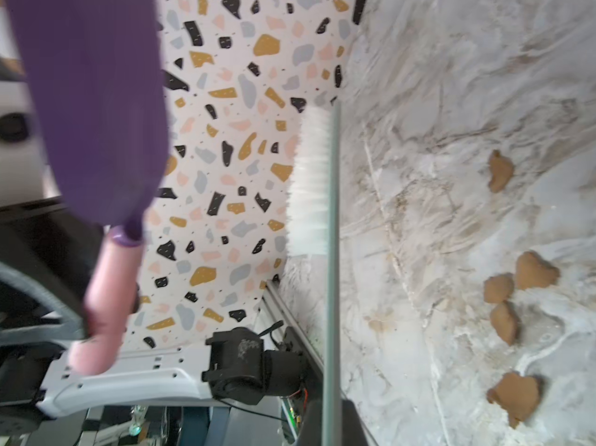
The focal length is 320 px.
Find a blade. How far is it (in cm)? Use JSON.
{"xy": [93, 96], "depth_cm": 10.6}
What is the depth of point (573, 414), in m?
0.20
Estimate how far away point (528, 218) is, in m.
0.26
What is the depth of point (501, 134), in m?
0.30
